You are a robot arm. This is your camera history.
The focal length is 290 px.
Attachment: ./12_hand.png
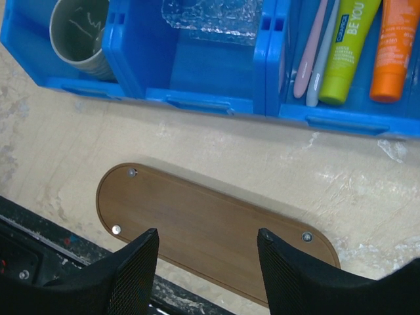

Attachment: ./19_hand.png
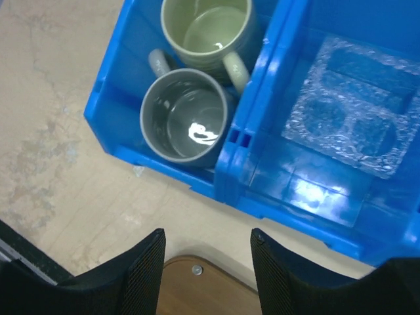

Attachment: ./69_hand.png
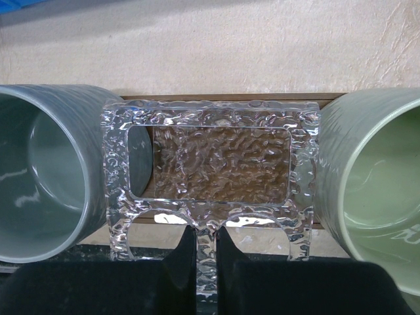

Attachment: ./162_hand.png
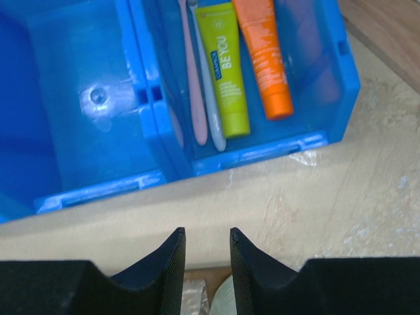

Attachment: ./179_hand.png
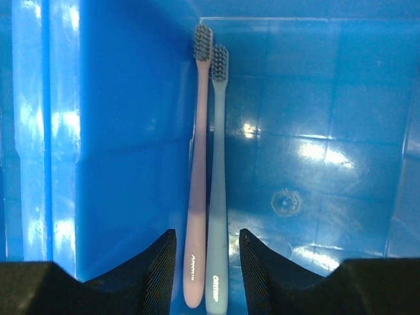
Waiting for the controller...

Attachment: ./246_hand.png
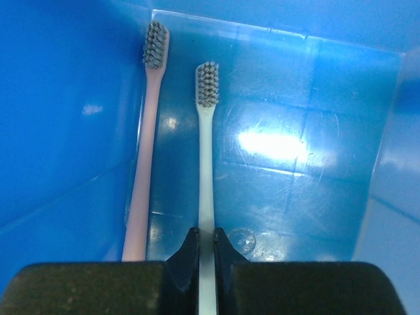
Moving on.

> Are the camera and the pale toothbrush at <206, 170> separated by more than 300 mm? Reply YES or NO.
NO
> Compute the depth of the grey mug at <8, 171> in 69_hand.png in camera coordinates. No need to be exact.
~193 mm
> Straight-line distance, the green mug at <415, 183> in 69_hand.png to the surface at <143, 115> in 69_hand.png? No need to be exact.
~191 mm
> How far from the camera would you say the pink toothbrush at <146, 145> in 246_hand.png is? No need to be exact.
~142 mm
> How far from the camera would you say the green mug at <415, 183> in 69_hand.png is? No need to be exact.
~196 mm
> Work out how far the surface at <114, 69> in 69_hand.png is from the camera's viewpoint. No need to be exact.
~239 mm
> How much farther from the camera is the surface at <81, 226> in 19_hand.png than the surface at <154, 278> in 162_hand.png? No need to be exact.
324 mm
